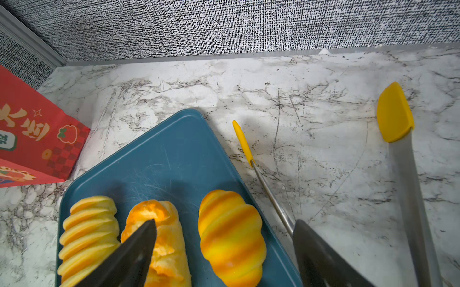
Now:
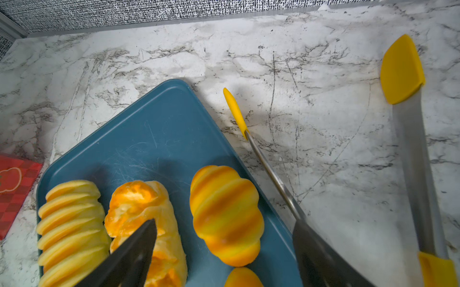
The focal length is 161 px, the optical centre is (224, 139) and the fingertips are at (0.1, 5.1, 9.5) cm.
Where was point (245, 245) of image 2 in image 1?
[247, 269]
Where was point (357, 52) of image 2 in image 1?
[355, 92]
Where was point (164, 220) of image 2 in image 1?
[174, 239]
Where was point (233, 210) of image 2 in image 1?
[238, 234]
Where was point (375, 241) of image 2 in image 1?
[376, 276]
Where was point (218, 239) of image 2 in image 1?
[222, 261]
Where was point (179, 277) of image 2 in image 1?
out of view
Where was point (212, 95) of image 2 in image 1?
[222, 124]
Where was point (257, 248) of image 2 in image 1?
[259, 273]
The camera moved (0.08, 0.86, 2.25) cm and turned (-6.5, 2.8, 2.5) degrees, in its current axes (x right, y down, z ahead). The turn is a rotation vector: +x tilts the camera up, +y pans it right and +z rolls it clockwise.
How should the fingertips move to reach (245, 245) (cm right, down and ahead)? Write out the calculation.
Match in image 1: (247, 269)
Lens distortion: small
Without the rotation = (247, 269) rotated by (6.5, -2.8, -2.5) degrees = (242, 240)
Parallax in y = 240 - 245 = -5 px, too small to triangulate
Estimated depth: about 13.3 cm
Right of the camera: about 1.7 cm
Down from the camera: about 8.2 cm
From the fingertips = (right, down, depth) - fingertips = (1.7, 8.2, 13.3) - (0.1, 5.1, 9.5) = (1.6, 3.1, 3.8) cm
Would closing now pinch that exact spot? no
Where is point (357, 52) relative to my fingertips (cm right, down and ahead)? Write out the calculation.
Match in image 1: (355, 92)
Lens distortion: small, but non-square pixels can throw off triangulation
Estimated depth: about 21.0 cm
Right of the camera: about 17.5 cm
Down from the camera: about -10.7 cm
From the fingertips = (right, down, depth) - fingertips = (17.5, -10.7, 21.0) - (0.1, 5.1, 9.5) = (17.4, -15.8, 11.5) cm
Would closing now pinch that exact spot? no
